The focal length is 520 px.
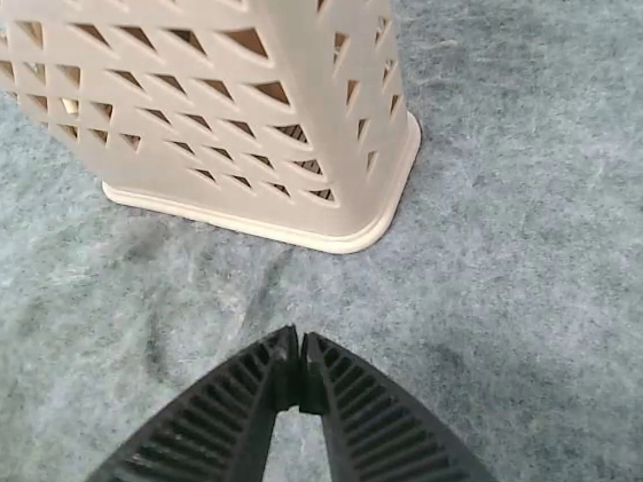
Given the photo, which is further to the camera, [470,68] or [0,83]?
[470,68]

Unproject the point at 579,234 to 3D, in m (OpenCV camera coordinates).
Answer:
(0.089, -0.002, 0.177)

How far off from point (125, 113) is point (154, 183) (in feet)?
0.156

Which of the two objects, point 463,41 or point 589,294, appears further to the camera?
point 463,41

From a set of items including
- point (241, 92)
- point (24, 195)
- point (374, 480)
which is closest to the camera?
point (374, 480)

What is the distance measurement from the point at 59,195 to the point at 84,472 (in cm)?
13.6

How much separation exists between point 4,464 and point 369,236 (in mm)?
160

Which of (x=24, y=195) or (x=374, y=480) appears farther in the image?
(x=24, y=195)

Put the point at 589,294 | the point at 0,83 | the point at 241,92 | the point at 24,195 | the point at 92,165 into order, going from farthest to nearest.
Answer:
the point at 24,195, the point at 92,165, the point at 0,83, the point at 589,294, the point at 241,92

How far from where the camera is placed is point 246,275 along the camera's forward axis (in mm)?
205

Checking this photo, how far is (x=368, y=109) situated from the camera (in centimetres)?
16.5

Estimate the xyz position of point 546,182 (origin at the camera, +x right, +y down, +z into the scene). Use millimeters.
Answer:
(83, -22, 190)

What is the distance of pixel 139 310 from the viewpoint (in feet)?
0.691

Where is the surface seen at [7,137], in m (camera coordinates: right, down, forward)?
(-0.175, -0.057, 0.295)

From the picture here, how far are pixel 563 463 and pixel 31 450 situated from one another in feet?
0.601

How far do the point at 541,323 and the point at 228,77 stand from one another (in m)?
0.122

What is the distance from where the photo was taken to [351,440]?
0.300 ft

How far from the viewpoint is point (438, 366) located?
0.552 ft

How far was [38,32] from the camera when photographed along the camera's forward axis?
0.151 meters

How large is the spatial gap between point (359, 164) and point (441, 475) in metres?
0.107

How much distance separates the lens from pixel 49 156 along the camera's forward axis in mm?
276

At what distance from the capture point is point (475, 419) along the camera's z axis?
158mm

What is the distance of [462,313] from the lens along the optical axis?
17.5cm
